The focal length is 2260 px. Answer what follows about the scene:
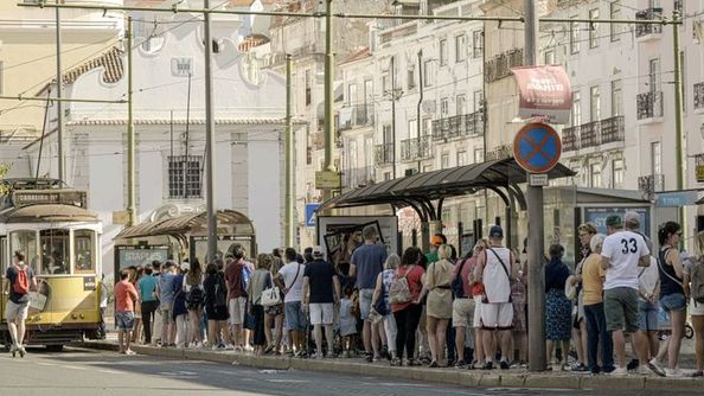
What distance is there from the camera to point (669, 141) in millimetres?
74629

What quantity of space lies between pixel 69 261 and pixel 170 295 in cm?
350

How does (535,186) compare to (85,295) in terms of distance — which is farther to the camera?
(85,295)

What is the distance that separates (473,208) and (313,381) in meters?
15.3

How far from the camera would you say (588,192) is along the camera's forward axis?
35.0 metres

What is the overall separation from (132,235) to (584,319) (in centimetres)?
3106

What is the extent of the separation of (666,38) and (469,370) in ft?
152

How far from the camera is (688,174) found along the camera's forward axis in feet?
240

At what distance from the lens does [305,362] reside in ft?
115

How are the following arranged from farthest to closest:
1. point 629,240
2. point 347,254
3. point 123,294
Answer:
point 123,294 → point 347,254 → point 629,240

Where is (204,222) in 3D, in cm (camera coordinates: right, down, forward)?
(-337, 56, 5180)

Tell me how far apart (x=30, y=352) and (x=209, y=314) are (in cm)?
572

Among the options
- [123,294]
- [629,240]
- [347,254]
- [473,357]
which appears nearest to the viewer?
[629,240]

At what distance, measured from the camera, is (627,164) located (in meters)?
78.4

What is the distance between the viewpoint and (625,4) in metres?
78.7

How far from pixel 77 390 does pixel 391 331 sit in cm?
711

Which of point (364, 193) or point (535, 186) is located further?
point (364, 193)

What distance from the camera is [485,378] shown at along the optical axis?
2835 centimetres

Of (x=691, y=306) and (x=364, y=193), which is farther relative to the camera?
(x=364, y=193)

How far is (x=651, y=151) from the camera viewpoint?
249 feet

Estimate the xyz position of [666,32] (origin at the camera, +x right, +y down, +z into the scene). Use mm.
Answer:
(10369, -5448, 74573)

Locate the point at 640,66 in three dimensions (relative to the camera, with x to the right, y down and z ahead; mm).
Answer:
(9805, -4450, 76887)

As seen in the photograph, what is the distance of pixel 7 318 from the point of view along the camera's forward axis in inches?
1603
